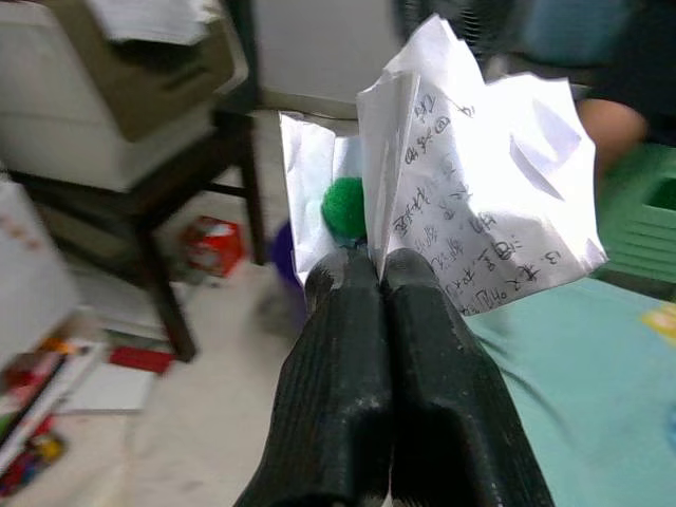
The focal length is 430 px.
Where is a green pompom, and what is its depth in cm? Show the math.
Position in the image: (343, 198)
Edge pixels: (340, 177), (345, 237)
Apparent span = sqrt((345 - 340)**2 + (237 - 177)**2) = 60 px
True span ~ 1.7 cm
Distance = focal length * true span / apparent span = 430 * 1.7 / 60 = 12.2 cm
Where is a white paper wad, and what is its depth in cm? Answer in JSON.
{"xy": [475, 168], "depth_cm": 10.8}
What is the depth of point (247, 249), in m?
1.300
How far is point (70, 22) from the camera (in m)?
0.563
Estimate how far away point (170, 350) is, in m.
1.011
